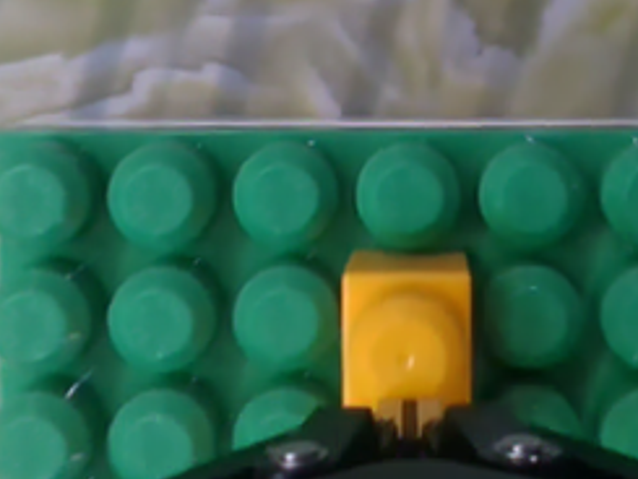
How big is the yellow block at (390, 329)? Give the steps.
Actual size ≈ 3.0 cm
Edges: (342, 329), (470, 329)
Size in pixels = 470 - 342 = 128 px
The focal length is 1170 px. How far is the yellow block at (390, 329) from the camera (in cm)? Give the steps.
Depth = focal length · actual size / size in pixels = 1170 · 3.0 / 128 = 27.4 cm
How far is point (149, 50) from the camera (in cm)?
36.2
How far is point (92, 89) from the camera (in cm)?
36.3
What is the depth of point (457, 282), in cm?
28.0
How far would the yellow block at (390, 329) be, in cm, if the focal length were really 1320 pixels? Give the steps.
Depth = focal length · actual size / size in pixels = 1320 · 3.0 / 128 = 30.9 cm
